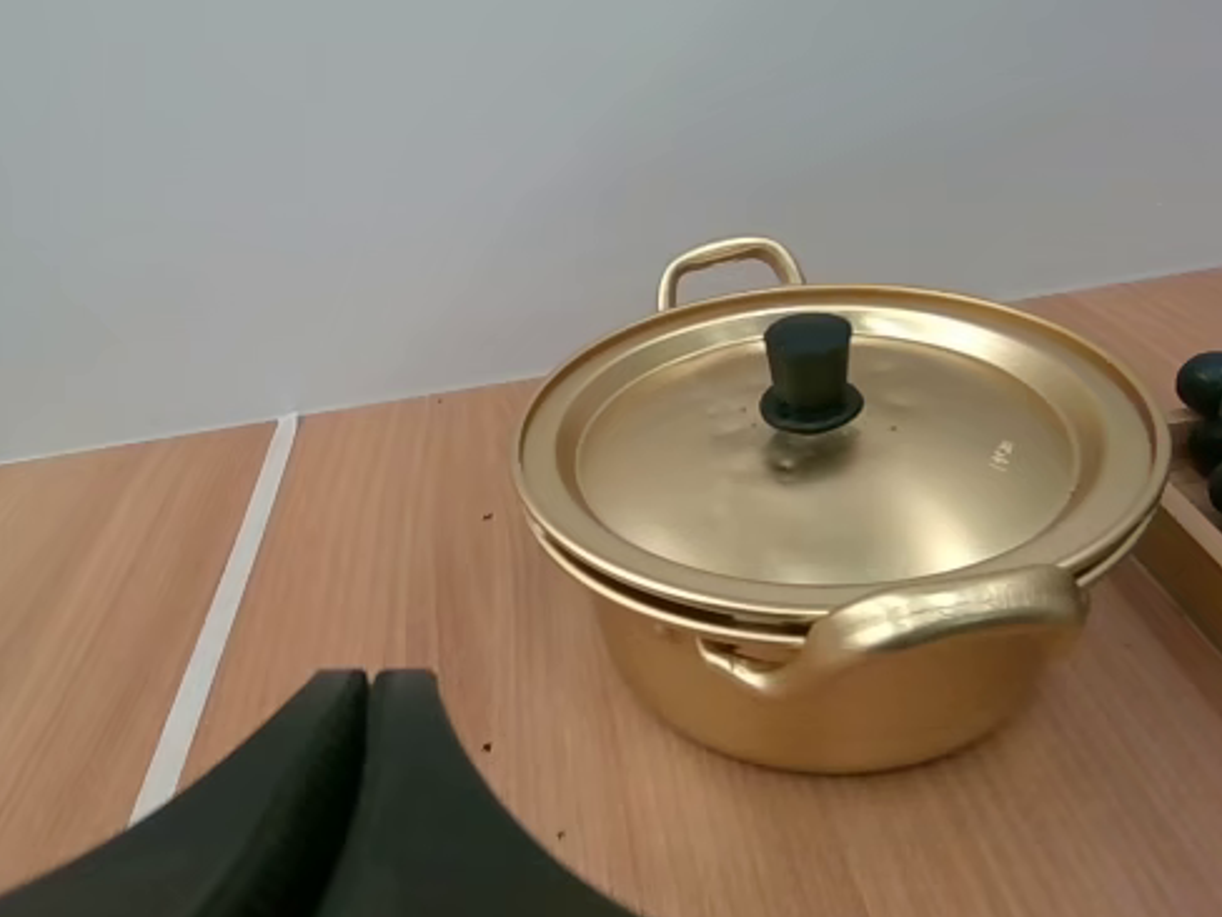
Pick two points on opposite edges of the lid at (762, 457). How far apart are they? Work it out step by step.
Physical size ~ 16.7 cm
Endpoints: (520, 495), (1147, 399)
Apparent size = sqrt((1147 - 520)**2 + (495 - 399)**2) = 634 px
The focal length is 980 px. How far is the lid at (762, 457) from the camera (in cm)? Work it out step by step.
Distance from the camera = focal length * physical size / apparent size = 980 * 16.7 / 634 = 25.8 cm
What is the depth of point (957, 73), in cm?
41.3
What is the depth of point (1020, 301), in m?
0.467
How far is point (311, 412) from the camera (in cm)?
50.9
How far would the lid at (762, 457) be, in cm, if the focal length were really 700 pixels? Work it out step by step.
Distance from the camera = focal length * physical size / apparent size = 700 * 16.7 / 634 = 18.4 cm
